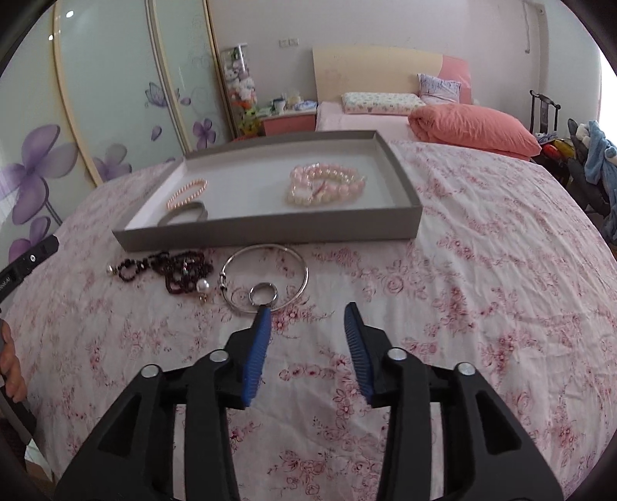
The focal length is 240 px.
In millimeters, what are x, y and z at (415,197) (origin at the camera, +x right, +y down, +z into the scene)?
(92, -45, 187)

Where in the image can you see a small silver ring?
[263,295]

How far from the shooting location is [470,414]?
0.044m

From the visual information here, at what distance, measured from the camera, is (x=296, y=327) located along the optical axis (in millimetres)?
151

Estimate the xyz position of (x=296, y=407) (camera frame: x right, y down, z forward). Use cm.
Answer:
(-0.7, 8.9, 11.3)

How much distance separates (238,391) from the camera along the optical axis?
64 mm

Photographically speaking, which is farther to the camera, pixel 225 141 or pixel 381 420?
pixel 225 141

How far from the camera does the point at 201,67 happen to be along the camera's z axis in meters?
1.400

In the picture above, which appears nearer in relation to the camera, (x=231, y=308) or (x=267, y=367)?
(x=267, y=367)

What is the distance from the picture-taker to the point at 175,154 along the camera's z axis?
1.338m

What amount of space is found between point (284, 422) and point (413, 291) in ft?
0.403

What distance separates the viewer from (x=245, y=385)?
0.222 ft

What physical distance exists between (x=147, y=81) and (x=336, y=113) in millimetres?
1363

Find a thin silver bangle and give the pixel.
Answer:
(285, 251)

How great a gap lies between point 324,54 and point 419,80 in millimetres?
855

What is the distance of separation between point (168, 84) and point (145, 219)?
149.0 centimetres

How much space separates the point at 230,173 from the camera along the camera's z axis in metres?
0.327

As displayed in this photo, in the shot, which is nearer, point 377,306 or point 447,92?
point 377,306

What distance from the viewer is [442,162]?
30.2 cm
